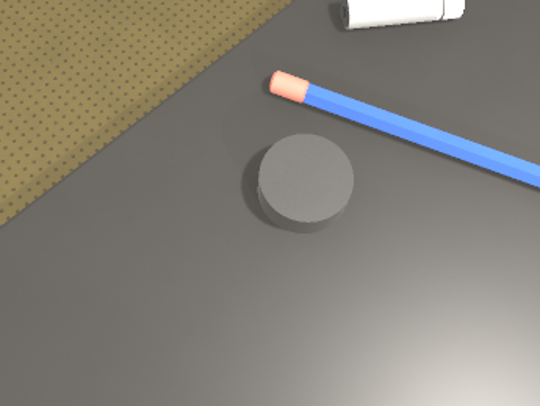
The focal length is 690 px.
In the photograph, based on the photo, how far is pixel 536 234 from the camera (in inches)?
10.05

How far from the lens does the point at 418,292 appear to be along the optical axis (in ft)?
0.81

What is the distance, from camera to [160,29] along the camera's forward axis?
1.03 m

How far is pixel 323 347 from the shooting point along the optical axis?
23.7 centimetres

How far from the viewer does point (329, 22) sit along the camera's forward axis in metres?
0.28

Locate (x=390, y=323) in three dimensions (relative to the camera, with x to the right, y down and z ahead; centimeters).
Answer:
(4.2, 4.2, 24.1)

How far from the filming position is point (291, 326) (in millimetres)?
239

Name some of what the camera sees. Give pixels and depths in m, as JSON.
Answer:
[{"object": "pencil", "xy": [439, 140], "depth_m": 0.257}, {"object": "cap", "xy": [304, 182], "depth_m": 0.243}, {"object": "battery", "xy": [401, 7], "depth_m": 0.272}]

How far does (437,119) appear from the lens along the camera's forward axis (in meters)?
0.27

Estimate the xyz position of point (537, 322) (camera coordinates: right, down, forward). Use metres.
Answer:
(0.096, 0.042, 0.244)

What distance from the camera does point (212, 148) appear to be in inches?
10.25
